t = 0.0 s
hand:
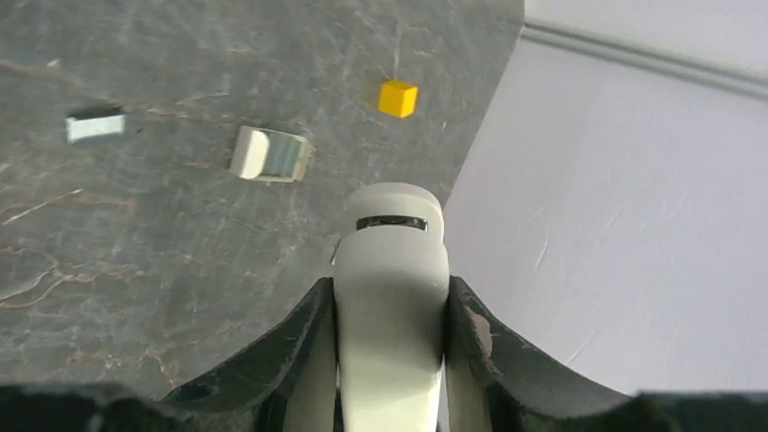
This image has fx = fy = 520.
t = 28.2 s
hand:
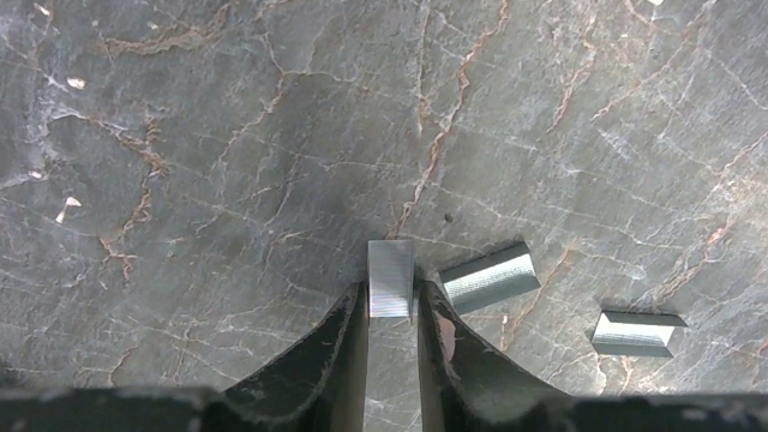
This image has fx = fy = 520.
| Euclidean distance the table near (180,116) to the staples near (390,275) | 0.068 m |
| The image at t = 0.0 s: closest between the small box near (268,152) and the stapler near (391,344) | the stapler |
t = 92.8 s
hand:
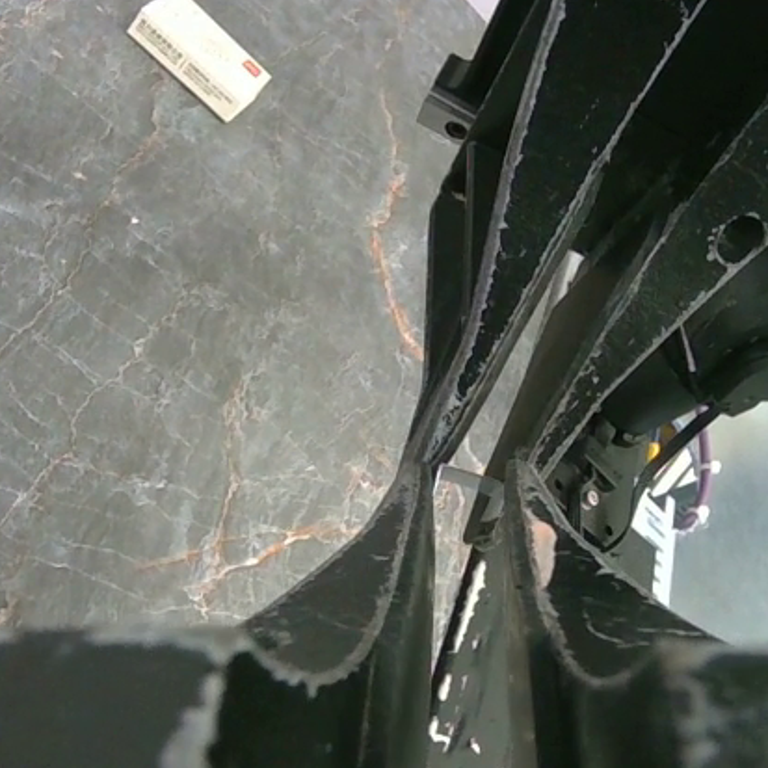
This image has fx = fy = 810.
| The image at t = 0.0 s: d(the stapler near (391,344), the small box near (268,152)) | 0.219 m |
